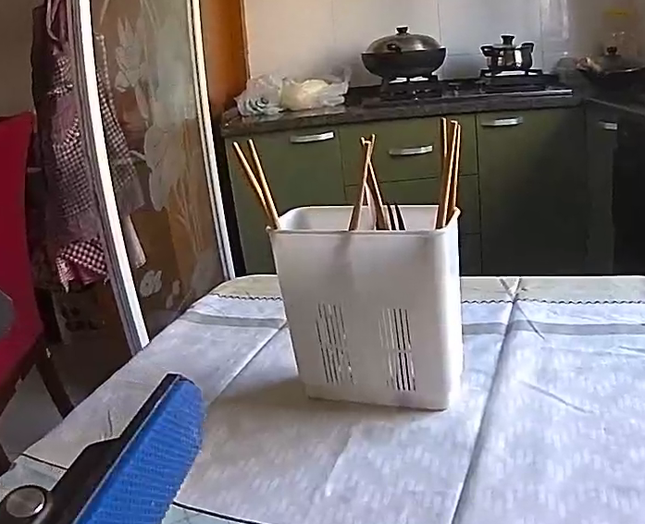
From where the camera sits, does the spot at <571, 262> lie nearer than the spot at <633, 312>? no
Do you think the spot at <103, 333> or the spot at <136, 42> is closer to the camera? the spot at <136, 42>
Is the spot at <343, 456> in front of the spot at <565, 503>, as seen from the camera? no
